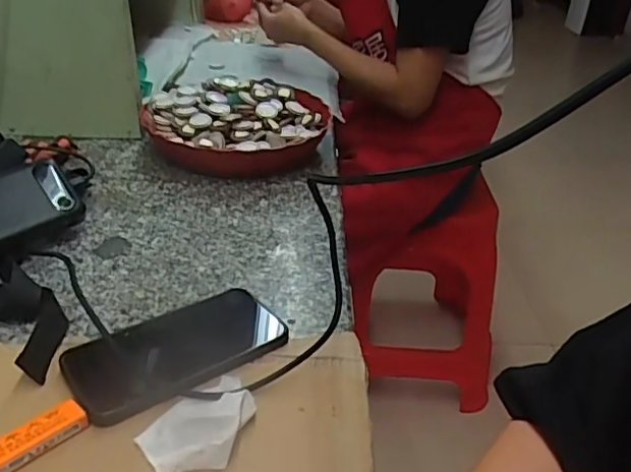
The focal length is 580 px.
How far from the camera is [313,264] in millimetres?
572

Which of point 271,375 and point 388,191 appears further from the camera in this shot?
point 388,191

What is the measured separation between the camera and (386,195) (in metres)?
1.044

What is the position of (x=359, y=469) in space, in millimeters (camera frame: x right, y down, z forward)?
(28, 150, 373)

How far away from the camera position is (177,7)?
1.347 metres

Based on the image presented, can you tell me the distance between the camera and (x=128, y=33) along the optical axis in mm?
759

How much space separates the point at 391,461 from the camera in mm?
1285

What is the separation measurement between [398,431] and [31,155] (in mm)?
965

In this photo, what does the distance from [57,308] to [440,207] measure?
2.566ft

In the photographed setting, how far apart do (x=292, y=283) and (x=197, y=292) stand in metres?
0.087

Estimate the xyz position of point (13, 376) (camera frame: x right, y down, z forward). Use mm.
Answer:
(-221, 103, 427)

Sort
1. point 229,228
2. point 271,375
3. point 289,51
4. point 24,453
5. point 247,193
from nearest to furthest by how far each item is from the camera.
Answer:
point 24,453 → point 271,375 → point 229,228 → point 247,193 → point 289,51

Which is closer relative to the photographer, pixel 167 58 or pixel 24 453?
pixel 24 453

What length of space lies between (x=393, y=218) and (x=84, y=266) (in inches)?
26.15

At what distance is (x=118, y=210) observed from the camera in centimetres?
64.8

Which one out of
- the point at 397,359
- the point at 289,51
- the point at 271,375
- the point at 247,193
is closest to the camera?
the point at 271,375

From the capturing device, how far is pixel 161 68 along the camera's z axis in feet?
3.497

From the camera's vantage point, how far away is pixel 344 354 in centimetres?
46.8

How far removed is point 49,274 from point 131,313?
10.5 cm

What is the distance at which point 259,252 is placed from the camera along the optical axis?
1.927ft

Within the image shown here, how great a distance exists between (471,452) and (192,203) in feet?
3.193

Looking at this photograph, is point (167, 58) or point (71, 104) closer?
point (71, 104)

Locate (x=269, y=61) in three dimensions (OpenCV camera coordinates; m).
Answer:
(-0.095, -0.358, 1.196)
